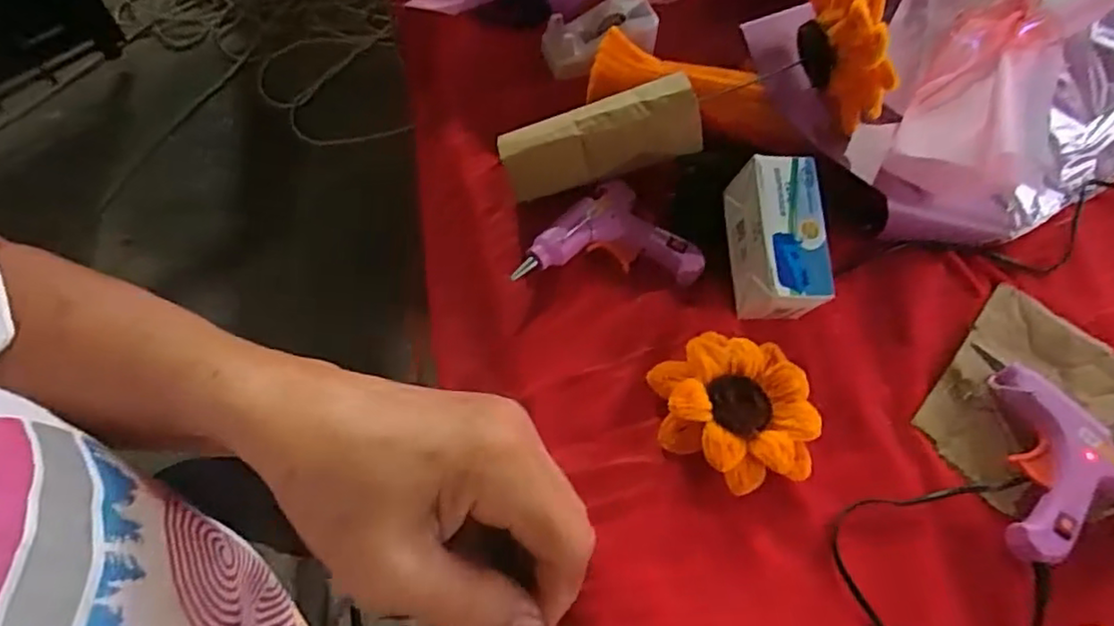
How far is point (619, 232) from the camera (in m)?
0.48
